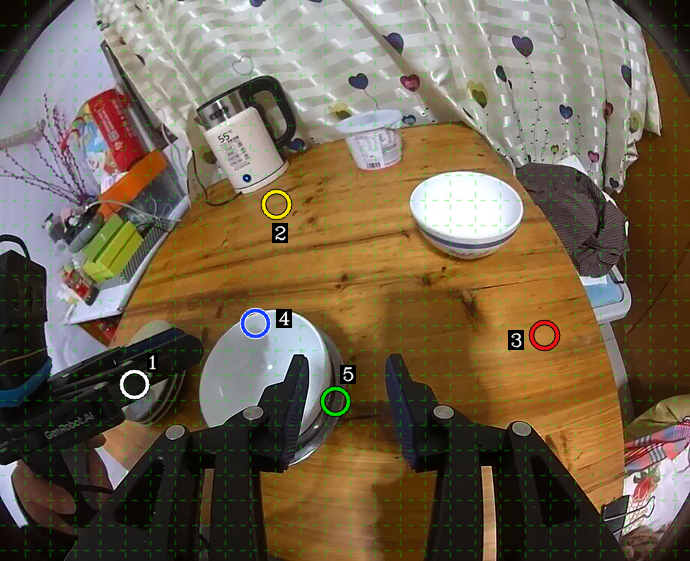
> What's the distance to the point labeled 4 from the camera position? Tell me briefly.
About 21.2 cm from the camera.
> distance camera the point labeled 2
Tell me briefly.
Around 45.8 cm.
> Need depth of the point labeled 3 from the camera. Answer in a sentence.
I'd estimate 18.2 cm.
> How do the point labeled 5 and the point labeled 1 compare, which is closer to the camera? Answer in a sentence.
The point labeled 1 is closer.
